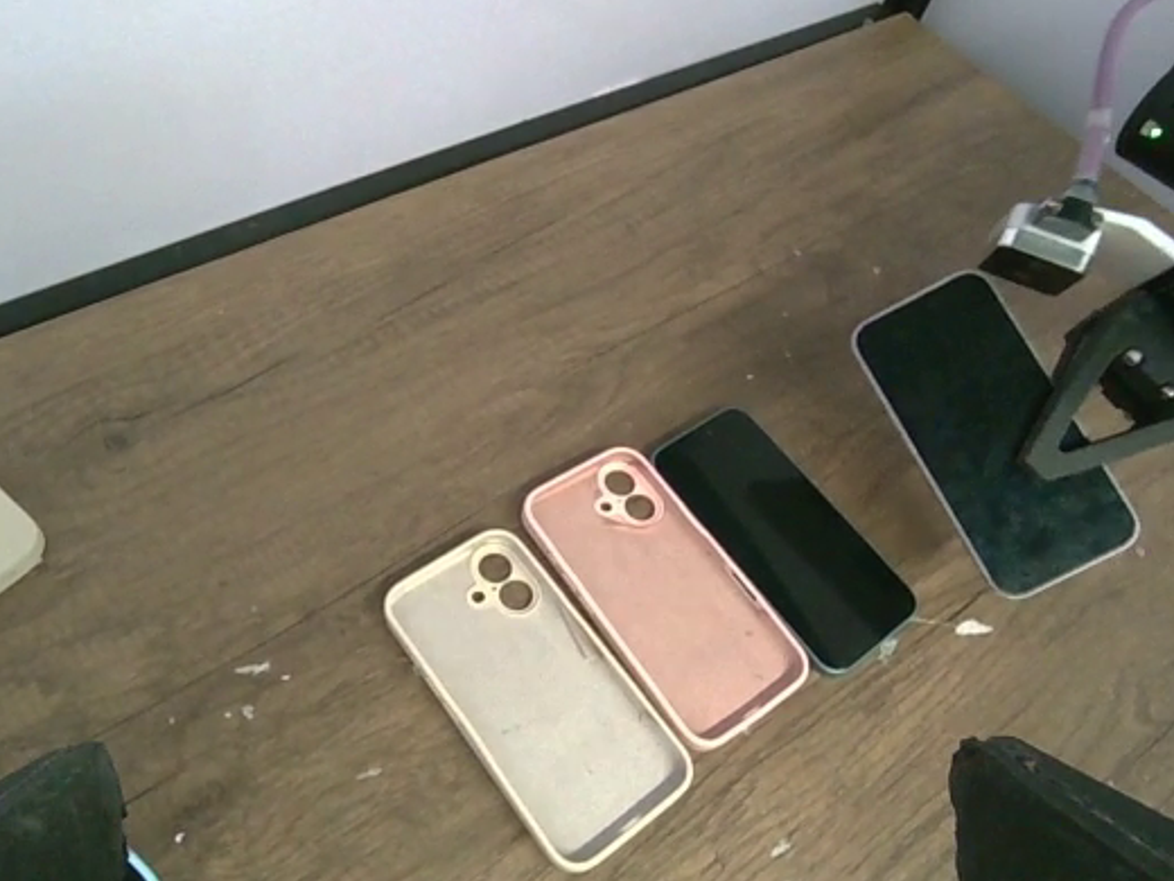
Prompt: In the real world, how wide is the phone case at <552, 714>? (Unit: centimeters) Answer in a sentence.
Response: The phone case at <552, 714> has a width of 7.7 centimeters.

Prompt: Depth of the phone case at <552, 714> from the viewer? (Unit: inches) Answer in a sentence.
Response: From where the picture was taken, the phone case at <552, 714> is about 15.7 inches away.

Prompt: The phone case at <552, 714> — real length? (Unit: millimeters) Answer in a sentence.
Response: The object referred to as the phone case at <552, 714> is roughly 152 millimeters long.

